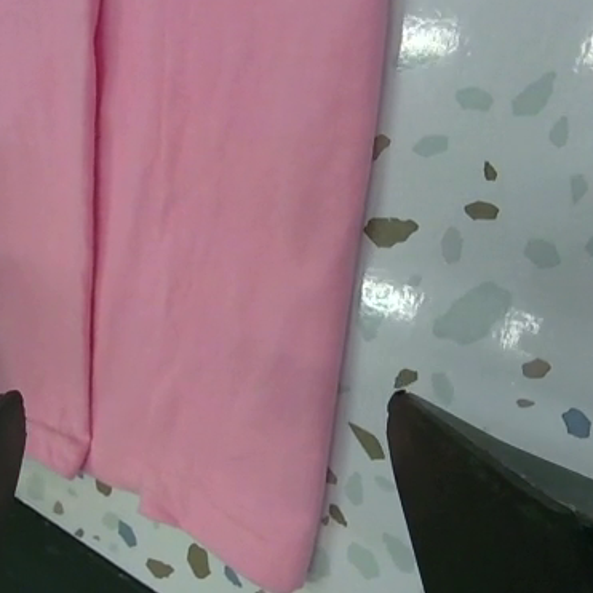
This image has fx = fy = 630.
Q1. depth of the cloth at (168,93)
(Unit: inches) Format: JSON
A1. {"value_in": 10.5}

Q2. lateral offset of the cloth from the gripper fingers? (Unit: inches) Format: JSON Use signs: + is right.
A2. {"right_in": -0.7}

